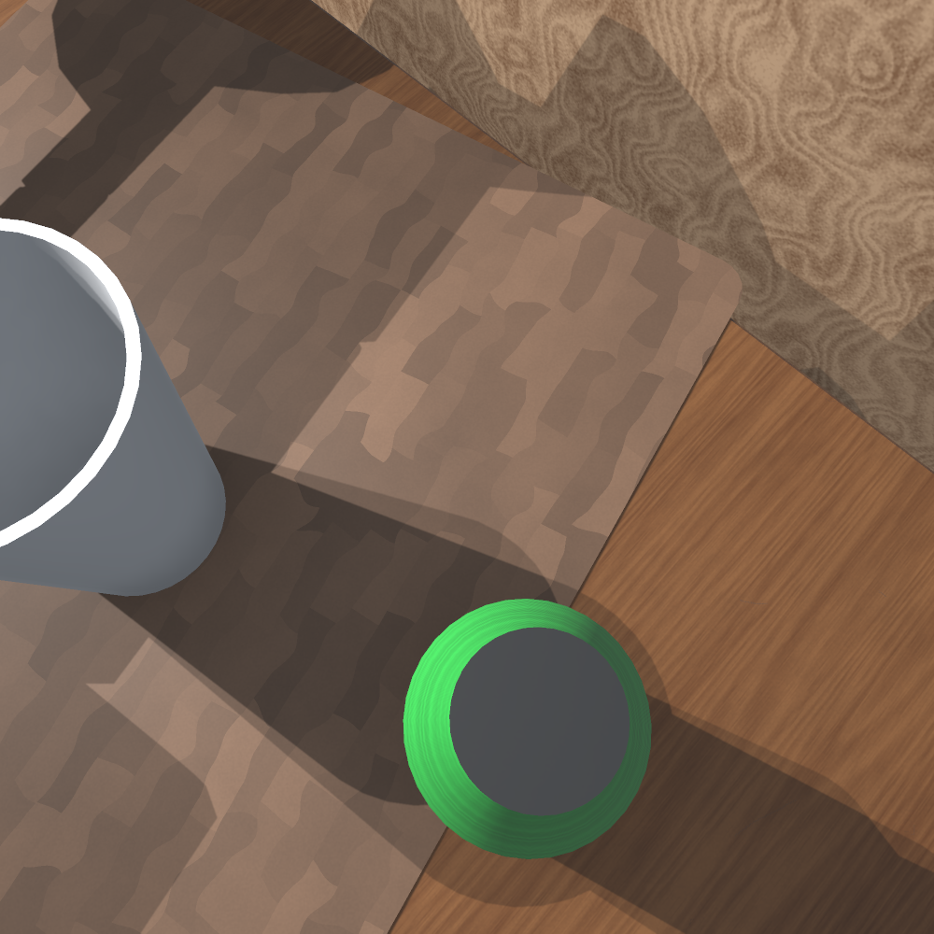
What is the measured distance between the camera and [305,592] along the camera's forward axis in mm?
248

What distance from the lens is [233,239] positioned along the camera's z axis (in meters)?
0.29

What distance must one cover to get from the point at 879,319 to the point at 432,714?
21.83 inches

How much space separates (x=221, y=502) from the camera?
9.87 inches

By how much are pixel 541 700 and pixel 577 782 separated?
0.01 m

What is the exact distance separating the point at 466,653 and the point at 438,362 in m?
0.14

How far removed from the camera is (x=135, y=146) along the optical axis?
0.30m

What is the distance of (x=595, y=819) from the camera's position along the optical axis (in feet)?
0.50

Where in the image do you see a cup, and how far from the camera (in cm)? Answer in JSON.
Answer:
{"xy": [65, 413], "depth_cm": 23.8}

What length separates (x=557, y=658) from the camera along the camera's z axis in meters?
0.14

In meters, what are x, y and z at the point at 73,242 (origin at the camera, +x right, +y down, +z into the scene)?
(-0.084, -0.048, 0.173)

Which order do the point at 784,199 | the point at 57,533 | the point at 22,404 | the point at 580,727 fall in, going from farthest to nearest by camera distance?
1. the point at 784,199
2. the point at 22,404
3. the point at 57,533
4. the point at 580,727

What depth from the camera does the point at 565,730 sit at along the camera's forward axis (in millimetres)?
134

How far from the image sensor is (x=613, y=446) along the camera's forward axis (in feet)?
0.86

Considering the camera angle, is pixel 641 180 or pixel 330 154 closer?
pixel 330 154

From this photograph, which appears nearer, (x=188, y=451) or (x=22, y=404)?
(x=188, y=451)

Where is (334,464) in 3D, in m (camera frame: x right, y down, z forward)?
(-0.043, -0.001, 0.261)

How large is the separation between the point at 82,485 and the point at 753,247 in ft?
1.93
